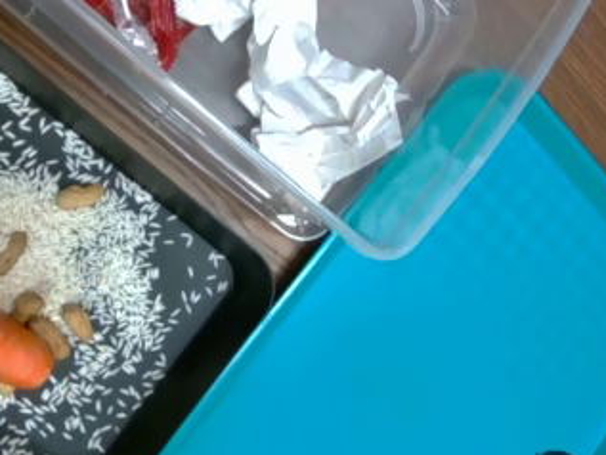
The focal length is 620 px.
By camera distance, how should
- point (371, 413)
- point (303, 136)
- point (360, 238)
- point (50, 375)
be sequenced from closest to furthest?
1. point (360, 238)
2. point (50, 375)
3. point (303, 136)
4. point (371, 413)

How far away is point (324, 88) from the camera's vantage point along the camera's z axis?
1.077ft

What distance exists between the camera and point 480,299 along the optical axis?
43.5 cm

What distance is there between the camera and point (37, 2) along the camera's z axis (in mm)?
304

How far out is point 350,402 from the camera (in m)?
0.403

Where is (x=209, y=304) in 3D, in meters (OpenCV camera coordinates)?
(-0.056, 0.046, 0.361)

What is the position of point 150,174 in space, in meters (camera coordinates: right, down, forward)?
(-0.086, -0.029, 0.341)

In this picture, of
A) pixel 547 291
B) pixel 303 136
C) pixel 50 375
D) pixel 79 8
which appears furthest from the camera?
pixel 547 291

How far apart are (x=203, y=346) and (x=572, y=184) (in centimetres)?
28.1

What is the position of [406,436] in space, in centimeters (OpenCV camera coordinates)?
(6.8, 14.1, 42.2)

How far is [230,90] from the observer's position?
0.343m

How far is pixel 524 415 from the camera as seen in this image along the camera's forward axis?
46.0 cm

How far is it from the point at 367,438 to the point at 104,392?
0.177 meters

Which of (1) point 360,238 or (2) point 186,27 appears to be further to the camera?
(2) point 186,27

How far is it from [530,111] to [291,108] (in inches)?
6.88

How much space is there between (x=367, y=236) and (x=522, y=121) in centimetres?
16.7

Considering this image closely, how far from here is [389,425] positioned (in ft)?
1.365

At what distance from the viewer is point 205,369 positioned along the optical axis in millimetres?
353

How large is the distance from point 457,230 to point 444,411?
125mm

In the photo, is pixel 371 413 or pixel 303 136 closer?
pixel 303 136

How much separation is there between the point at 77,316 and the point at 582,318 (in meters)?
0.355

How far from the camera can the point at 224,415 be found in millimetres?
371

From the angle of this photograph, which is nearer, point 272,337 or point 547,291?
point 272,337
